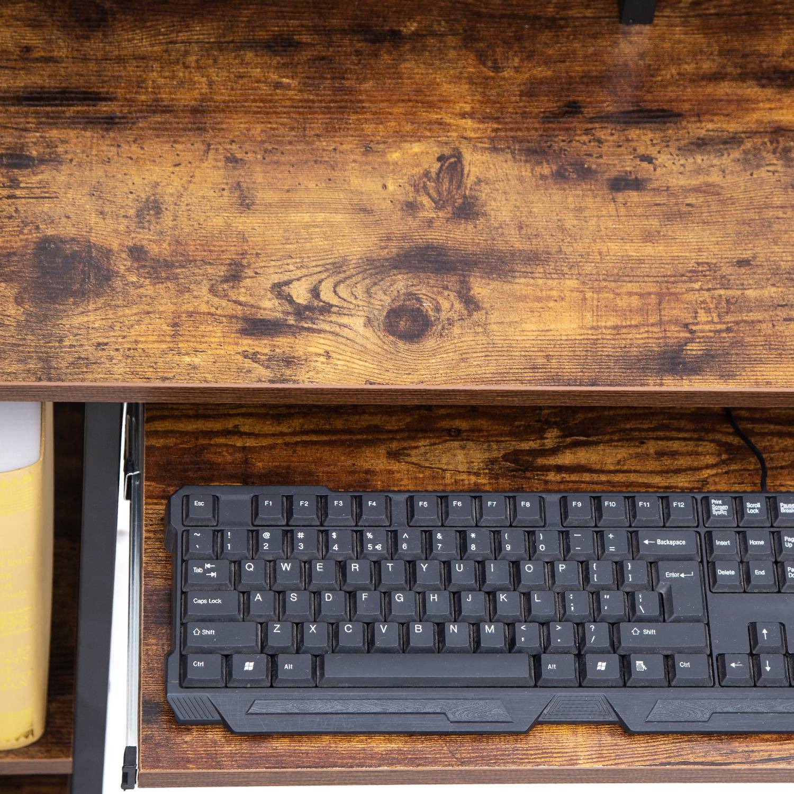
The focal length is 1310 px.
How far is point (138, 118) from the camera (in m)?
0.686
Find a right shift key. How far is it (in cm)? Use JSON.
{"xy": [661, 638], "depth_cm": 71.2}
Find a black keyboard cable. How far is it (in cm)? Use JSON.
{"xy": [749, 445], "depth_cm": 77.1}
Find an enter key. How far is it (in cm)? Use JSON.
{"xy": [680, 591], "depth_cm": 72.0}
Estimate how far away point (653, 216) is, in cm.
68.7
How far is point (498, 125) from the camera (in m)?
0.701
